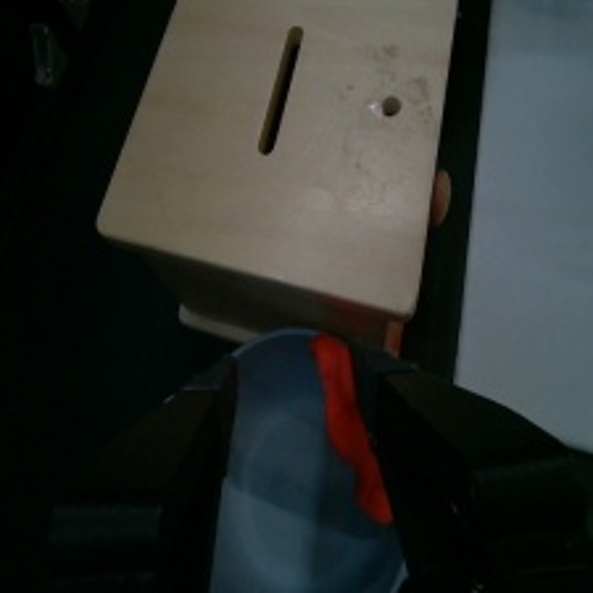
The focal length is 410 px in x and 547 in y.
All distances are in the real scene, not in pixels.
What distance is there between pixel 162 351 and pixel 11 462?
0.399ft

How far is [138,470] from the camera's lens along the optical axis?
7.8cm

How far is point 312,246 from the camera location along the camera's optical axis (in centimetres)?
18.4

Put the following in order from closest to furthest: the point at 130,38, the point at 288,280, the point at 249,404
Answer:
the point at 288,280, the point at 249,404, the point at 130,38

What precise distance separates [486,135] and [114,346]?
0.953ft

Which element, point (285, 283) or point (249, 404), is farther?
point (249, 404)

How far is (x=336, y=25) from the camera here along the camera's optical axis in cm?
21.4

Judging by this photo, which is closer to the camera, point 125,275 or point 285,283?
point 285,283

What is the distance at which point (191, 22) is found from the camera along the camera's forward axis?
0.753 ft

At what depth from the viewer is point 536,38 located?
30.7 cm

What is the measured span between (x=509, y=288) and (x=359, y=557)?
0.154 meters

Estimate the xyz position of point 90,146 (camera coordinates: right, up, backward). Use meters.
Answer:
(-0.180, 0.099, -0.356)

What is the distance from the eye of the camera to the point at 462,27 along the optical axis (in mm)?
324

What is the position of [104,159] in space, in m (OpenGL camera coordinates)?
(-0.166, 0.088, -0.350)

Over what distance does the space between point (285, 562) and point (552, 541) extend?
195mm

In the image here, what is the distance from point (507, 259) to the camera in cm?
26.5

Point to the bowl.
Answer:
(291,502)

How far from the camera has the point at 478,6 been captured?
326mm

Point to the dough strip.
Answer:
(338,433)
